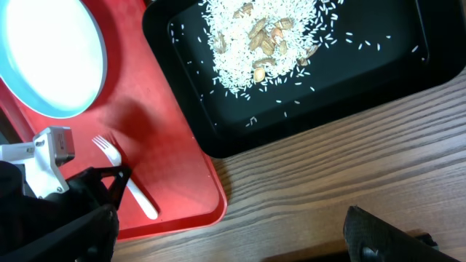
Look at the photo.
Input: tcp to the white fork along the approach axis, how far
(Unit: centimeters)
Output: 24.0 cm
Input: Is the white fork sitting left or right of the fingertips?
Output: left
